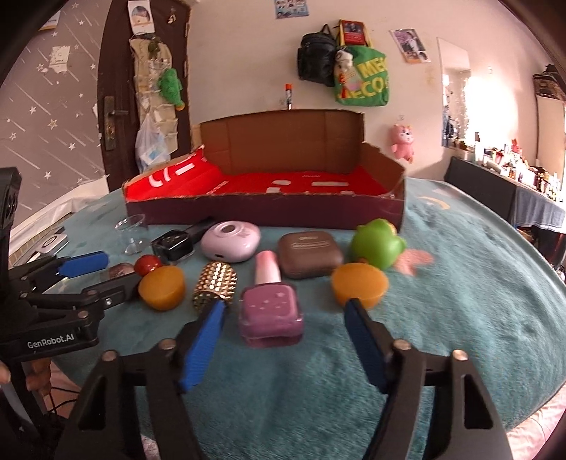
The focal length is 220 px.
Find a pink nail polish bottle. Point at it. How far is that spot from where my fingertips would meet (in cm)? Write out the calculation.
Where the fingertips would meet: pixel (285, 305), depth ≈ 12.9 cm
Pink nail polish bottle: pixel (271, 308), depth ≈ 11.4 cm
Forward = object depth - fingertip depth = 11.4 - 12.9 = -1.5 cm
Right of the fingertips ≈ -0.8 cm
Down from the fingertips ≈ -0.3 cm
Distance = √(forward² + right² + down²) = √((-1.5)² + (-0.8)² + (-0.3)²) = 1.7 cm
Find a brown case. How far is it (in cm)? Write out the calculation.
Position in the image: (310, 253)
Edge pixels: (277, 258), (340, 250)
Span in the image = √((340 - 277)² + (258 - 250)²) = 64 px
True span ≈ 4.8 cm
Depth = focal length · true span / span in the image = 220 · 4.8 / 64 = 16.5 cm
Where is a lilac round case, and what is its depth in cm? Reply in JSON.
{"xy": [230, 241], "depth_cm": 17.4}
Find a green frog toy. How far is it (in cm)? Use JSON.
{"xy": [377, 244], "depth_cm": 15.3}
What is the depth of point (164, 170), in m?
0.327
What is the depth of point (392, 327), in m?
0.114
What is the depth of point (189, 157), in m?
0.397
